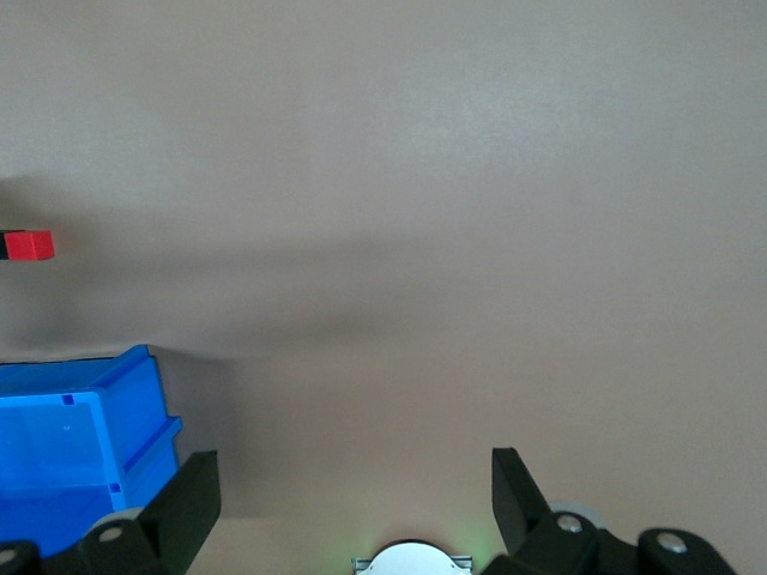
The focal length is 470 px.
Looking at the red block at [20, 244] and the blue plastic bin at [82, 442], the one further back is the blue plastic bin.
